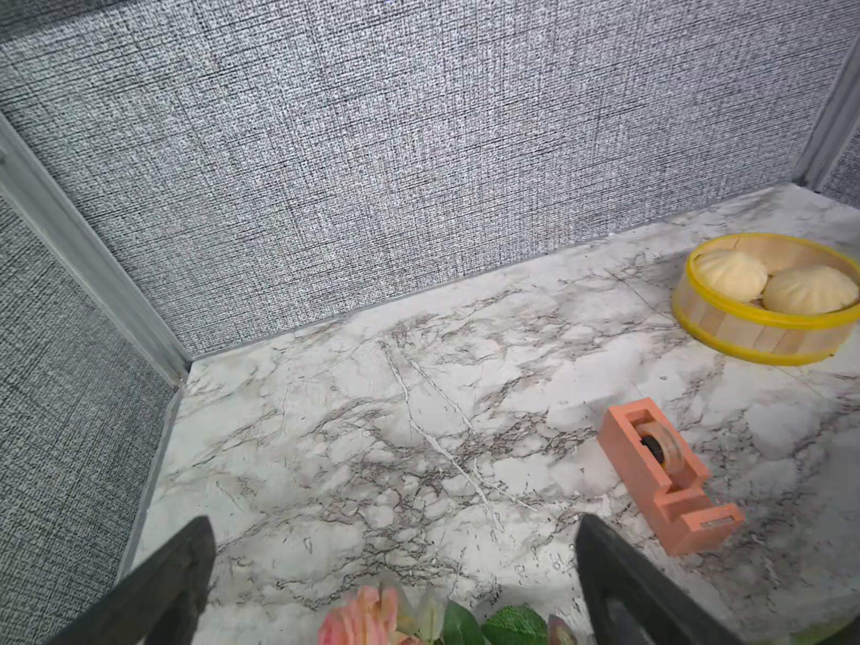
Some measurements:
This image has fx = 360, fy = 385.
Question: Tell me whether the jaws would still fall short of the salmon-orange tape dispenser @ (663, 474) once pushed 90 millimeters along their axis. Write 1 for yes and 0 for no.
Answer: 1

Question: how much do we shift the wrist sideways to center the fingers on the salmon-orange tape dispenser @ (663, 474)
Answer: Right by 231 millimeters.

